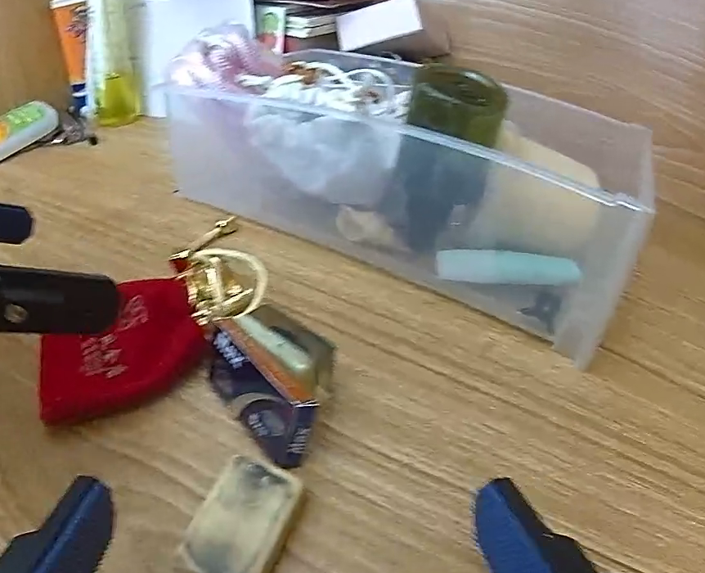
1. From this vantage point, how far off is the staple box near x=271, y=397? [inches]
5.8 in.
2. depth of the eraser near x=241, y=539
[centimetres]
11.7 cm.
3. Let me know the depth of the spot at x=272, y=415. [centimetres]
14.8 cm.
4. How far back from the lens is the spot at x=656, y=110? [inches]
14.0 in.
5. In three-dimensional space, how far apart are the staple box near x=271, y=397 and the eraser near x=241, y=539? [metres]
0.045 m.
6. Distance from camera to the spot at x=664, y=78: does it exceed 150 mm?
Yes.
